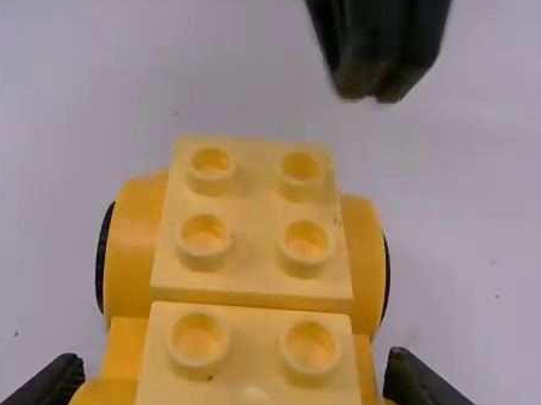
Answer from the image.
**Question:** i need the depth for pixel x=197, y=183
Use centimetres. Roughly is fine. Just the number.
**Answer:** 8

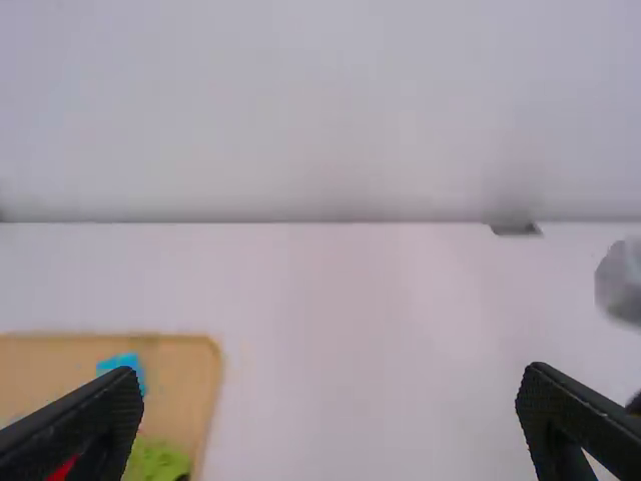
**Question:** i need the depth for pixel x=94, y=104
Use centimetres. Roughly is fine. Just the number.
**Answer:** 47

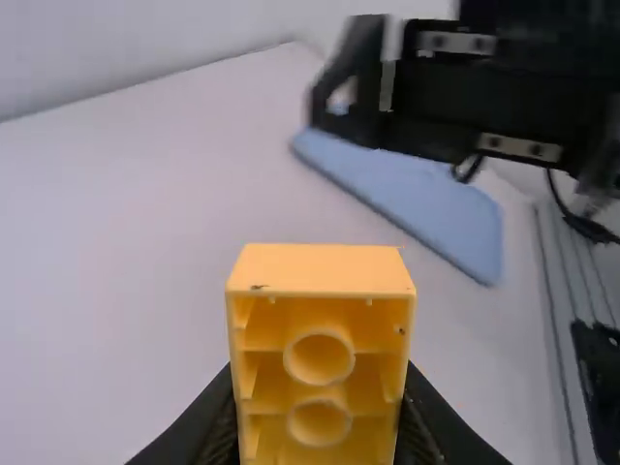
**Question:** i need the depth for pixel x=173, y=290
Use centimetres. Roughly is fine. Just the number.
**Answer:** 33

